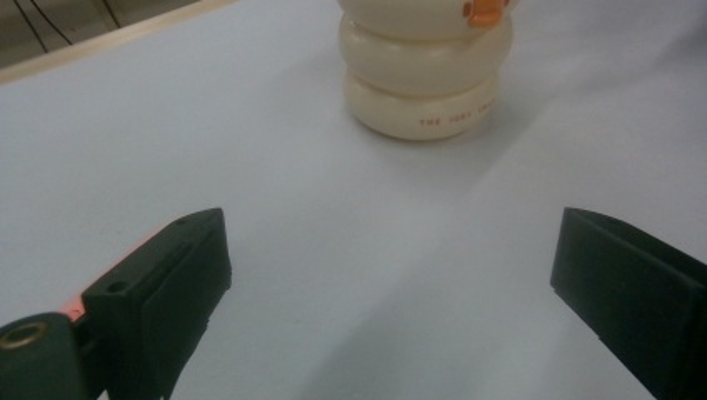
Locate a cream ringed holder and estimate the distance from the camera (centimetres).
(424, 67), 18.4 cm

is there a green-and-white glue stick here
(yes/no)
No

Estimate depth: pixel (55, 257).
18.8 cm

